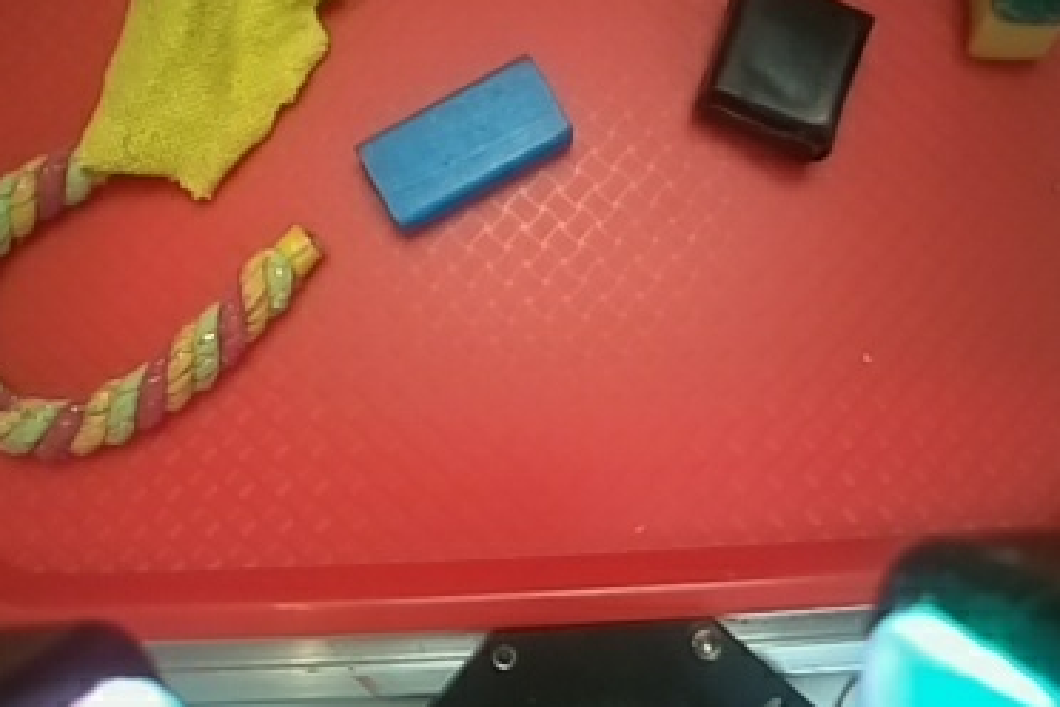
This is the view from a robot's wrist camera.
Any idea how wide the blue block at pixel (502,124) is?
a. 1.3 in
b. 3.9 in
c. 2.2 in
d. 6.9 in
a. 1.3 in

How long is the blue block at pixel (502,124) physically?
a. 1.5 in
b. 2.4 in
c. 3.8 in
b. 2.4 in

